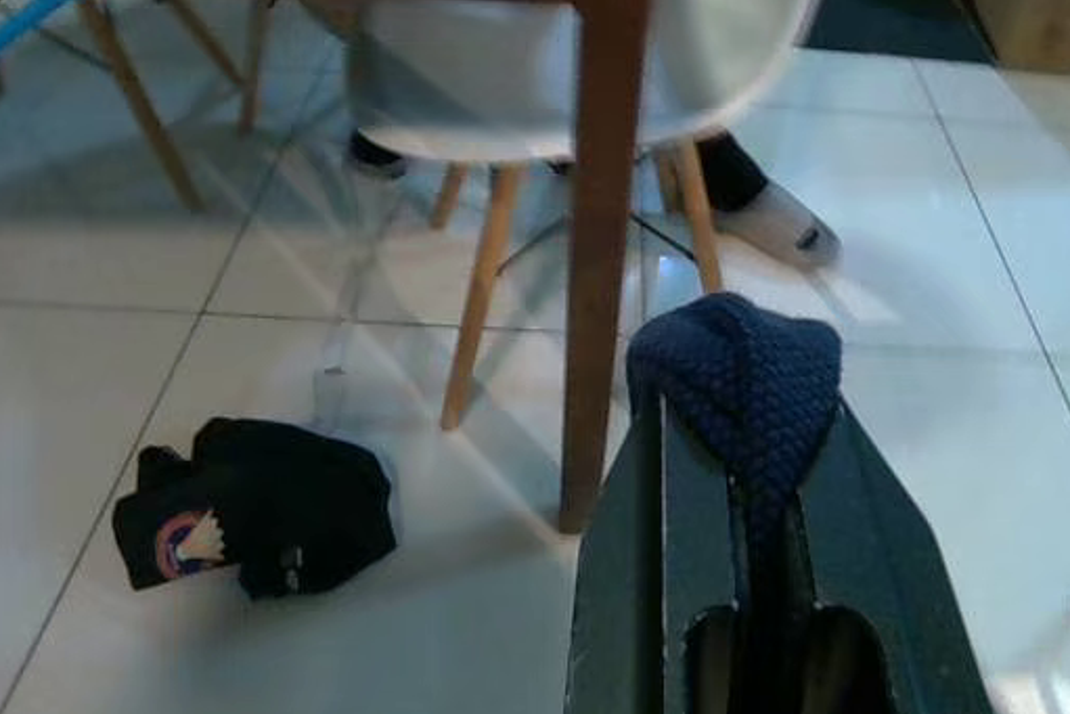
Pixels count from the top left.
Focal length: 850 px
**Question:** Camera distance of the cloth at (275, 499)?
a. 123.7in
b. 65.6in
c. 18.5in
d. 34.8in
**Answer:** d. 34.8in

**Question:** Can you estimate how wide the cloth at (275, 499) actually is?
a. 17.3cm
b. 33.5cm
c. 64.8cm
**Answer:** a. 17.3cm

